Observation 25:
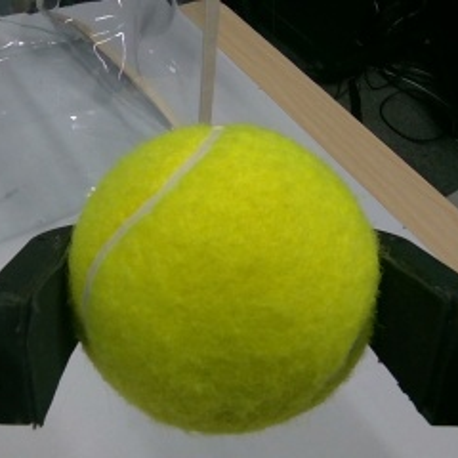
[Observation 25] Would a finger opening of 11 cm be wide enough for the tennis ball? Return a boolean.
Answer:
true
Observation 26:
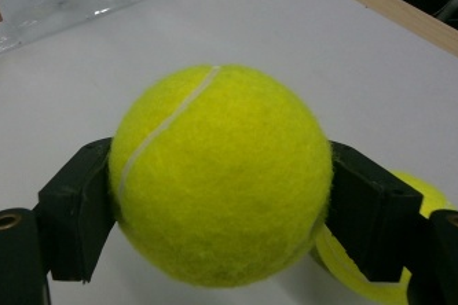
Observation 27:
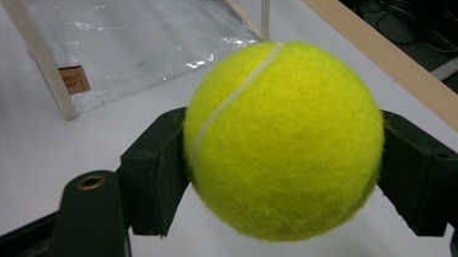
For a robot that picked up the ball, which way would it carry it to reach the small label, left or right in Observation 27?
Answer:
left
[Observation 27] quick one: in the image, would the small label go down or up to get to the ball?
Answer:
down
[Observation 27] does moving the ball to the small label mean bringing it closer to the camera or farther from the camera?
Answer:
farther
